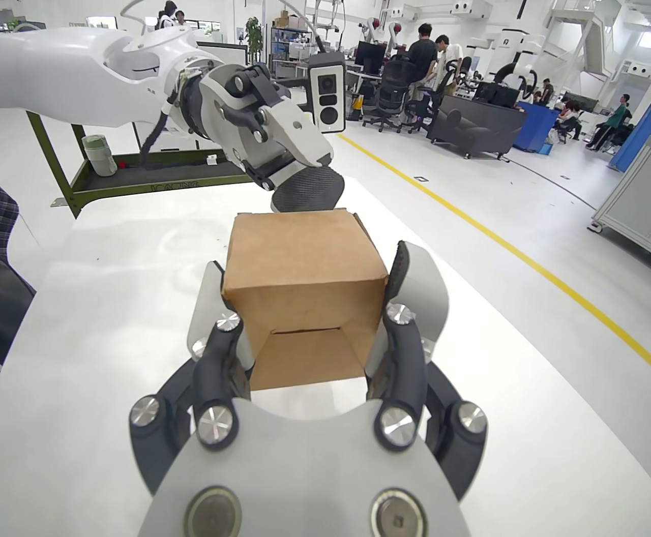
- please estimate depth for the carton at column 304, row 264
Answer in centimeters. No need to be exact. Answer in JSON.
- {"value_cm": 11}
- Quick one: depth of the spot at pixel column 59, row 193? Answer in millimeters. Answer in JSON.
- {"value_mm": 1773}
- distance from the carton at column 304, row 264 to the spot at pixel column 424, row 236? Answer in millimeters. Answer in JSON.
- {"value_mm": 1929}
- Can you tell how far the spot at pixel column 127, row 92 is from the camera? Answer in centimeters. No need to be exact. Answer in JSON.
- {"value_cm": 22}
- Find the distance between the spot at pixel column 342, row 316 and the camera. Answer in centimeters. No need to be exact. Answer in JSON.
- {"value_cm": 11}
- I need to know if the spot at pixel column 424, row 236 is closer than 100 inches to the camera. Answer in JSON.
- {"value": true}
